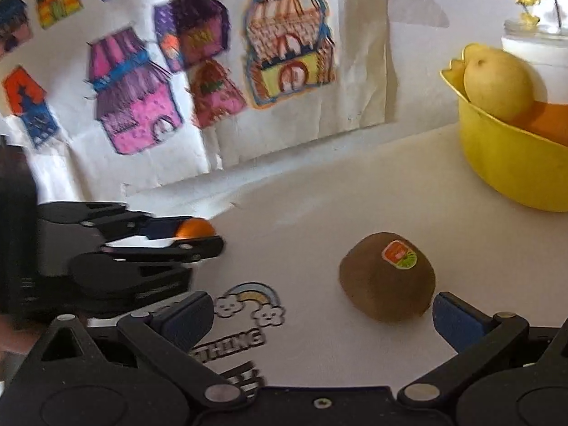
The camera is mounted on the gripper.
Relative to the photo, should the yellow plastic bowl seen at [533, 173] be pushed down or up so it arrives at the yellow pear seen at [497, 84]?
up
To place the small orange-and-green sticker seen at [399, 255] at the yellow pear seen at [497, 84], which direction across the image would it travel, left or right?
right
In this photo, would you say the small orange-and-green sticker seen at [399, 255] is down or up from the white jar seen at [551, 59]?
down
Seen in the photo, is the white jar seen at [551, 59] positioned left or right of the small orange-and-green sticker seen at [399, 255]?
right
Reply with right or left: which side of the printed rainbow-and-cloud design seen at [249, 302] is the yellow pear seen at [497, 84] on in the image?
right
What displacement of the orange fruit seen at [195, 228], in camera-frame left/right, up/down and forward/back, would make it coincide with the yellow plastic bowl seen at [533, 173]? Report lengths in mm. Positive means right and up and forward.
(274, 44, -42)
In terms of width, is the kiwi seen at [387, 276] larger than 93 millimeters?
No.
